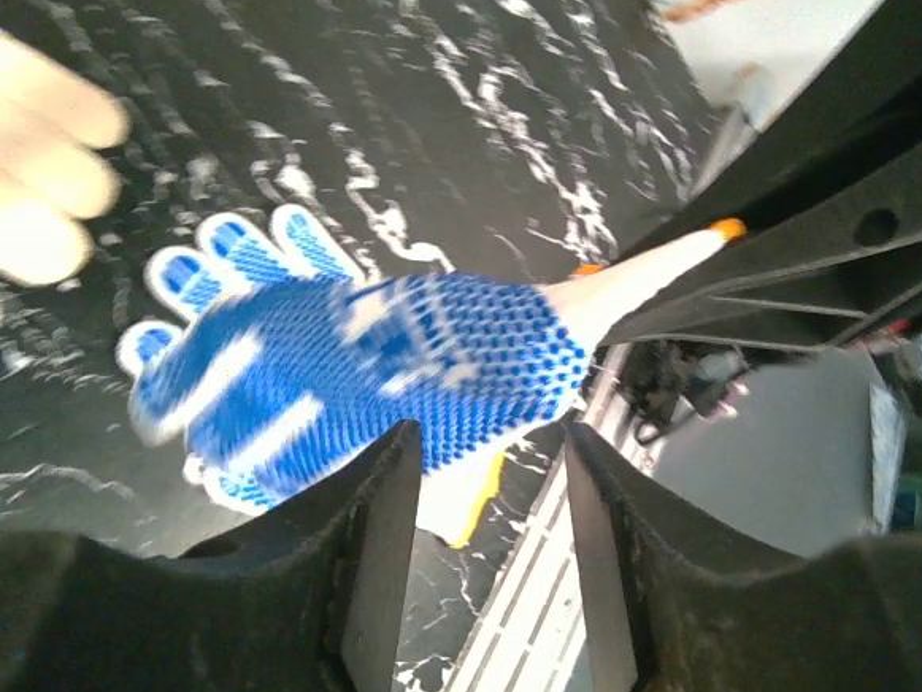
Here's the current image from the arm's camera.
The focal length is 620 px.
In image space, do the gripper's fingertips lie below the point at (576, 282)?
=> yes
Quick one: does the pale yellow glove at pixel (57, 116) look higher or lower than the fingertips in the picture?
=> higher
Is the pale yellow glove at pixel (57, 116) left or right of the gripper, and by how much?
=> 18.8 cm left
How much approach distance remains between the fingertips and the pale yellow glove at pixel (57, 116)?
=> 16.4 cm
